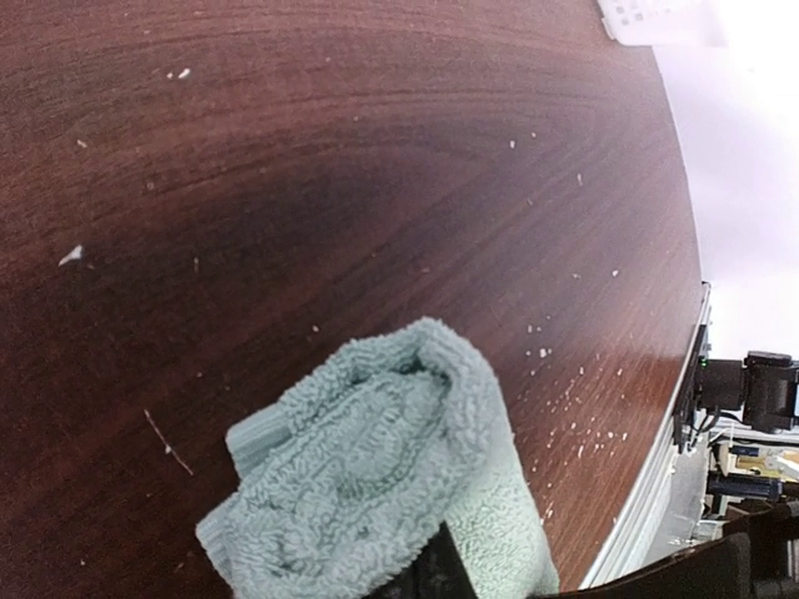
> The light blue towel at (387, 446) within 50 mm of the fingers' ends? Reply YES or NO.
YES
